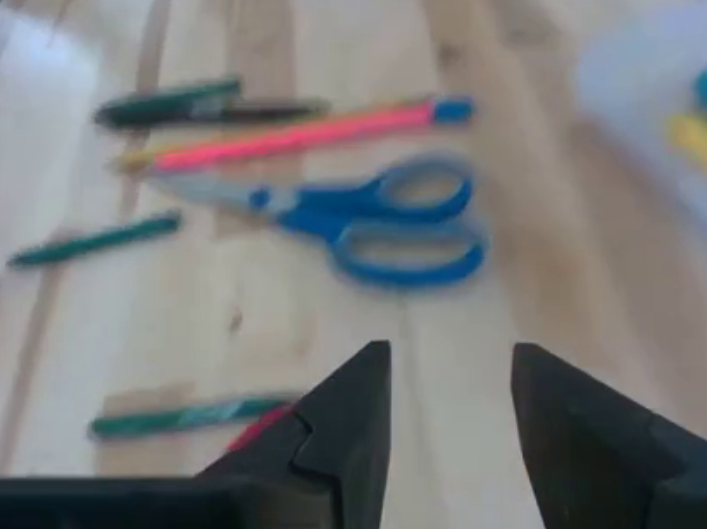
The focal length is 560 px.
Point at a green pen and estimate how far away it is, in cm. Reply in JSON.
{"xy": [159, 226], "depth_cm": 28.5}
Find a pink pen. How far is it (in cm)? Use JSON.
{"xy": [450, 109], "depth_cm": 30.9}
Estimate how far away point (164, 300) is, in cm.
26.2
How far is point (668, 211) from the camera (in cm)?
26.4
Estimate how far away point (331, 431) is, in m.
0.069
